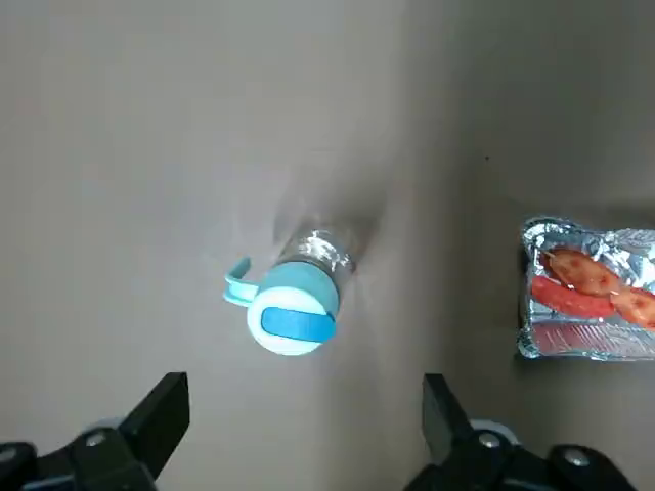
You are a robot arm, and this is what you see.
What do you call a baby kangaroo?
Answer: A joey
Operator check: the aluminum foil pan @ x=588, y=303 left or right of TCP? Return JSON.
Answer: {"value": "right"}
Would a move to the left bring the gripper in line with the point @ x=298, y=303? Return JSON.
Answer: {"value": true}
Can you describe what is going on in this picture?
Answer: A clear bottle with a light blue and white lid stands on a plain greyish surface, seen from above. To the right is a shiny silver package with reddish sausage-like food pictured or held in it, and two black gripper fingers reach in from the bottom edge.
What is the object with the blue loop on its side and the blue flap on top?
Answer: It is a clear bottle with a light blue and white lid.
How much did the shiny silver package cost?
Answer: I can't tell its price from the photo.
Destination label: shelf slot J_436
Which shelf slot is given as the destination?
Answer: Shelf slot J_436
